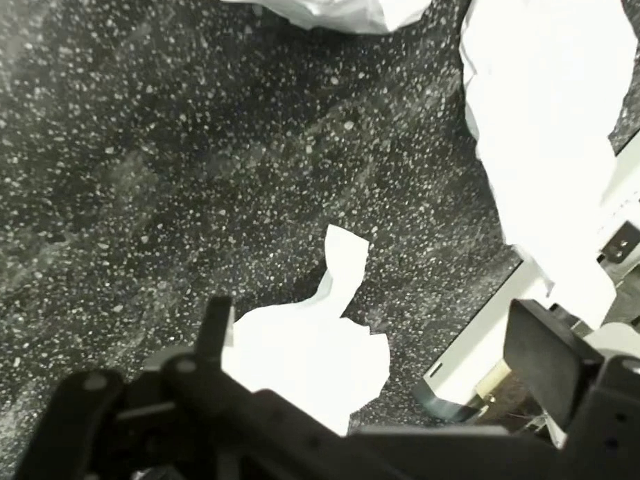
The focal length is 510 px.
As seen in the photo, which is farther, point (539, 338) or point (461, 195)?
point (461, 195)

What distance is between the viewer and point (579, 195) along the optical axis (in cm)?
29.6

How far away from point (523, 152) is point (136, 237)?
0.691ft

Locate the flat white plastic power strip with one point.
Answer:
(636, 171)

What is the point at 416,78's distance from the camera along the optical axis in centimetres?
27.0

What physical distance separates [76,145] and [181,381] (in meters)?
0.161

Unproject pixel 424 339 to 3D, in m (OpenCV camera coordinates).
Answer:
(0.077, 0.074, 0.387)

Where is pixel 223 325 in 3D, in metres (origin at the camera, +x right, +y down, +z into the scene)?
(-0.026, 0.023, 0.133)

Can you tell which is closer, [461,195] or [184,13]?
[184,13]

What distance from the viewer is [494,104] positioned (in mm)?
275

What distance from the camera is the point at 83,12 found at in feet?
0.651

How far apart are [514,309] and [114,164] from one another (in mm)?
182

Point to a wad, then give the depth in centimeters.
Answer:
[308, 367], 31.8 centimeters

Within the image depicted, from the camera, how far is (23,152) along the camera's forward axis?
217 mm

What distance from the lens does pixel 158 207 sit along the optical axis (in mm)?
254

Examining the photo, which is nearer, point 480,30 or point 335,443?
point 335,443

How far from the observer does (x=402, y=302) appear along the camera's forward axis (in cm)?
35.6

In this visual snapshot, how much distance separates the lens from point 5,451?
0.300 m

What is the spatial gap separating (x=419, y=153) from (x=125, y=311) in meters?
0.189
